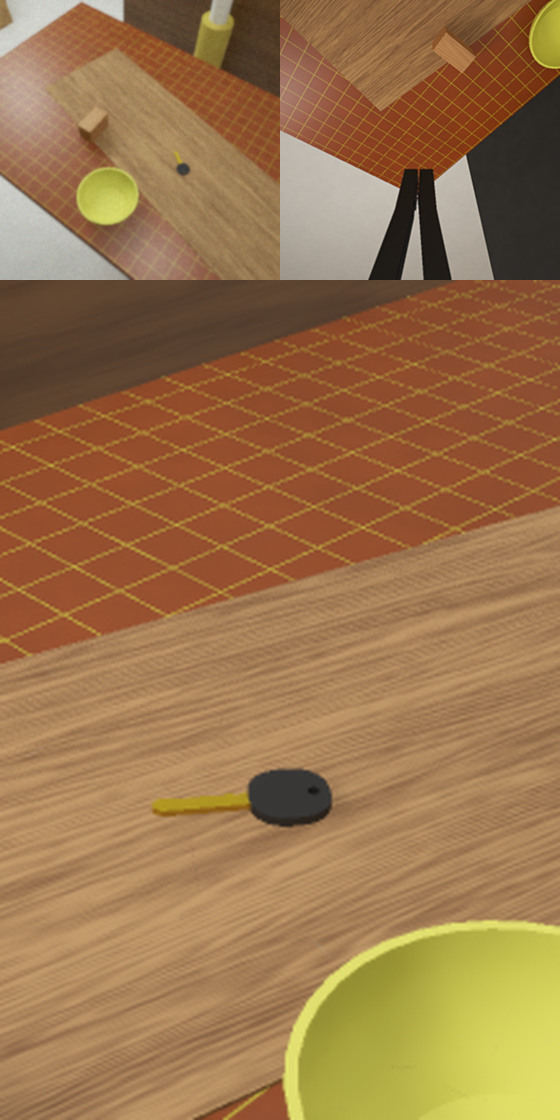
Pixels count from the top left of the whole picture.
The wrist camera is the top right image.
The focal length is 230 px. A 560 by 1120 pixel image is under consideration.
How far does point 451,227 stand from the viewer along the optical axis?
6.802 feet

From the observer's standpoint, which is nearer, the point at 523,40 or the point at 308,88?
the point at 523,40

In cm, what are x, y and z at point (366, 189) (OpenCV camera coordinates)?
(-39.2, 36.3, 175.6)

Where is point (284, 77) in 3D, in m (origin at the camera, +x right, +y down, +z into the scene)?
(-0.235, -0.109, 0.426)

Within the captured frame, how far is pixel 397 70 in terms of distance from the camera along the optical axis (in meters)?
0.412

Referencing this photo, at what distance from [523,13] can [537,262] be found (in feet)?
1.787

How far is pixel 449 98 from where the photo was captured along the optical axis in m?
0.445

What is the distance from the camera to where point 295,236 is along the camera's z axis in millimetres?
2134

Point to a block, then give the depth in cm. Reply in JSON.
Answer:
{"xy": [453, 49], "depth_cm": 34.7}

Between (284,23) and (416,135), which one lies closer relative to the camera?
(284,23)

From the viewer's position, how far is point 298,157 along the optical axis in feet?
5.137

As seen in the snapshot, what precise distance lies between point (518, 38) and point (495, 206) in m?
0.537

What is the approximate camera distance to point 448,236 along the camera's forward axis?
2161 mm

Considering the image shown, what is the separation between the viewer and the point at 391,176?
0.575m

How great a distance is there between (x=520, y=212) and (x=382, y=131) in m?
0.460

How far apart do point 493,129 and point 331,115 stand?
1.083 feet

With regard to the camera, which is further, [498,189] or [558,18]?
[498,189]

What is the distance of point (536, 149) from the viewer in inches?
28.29
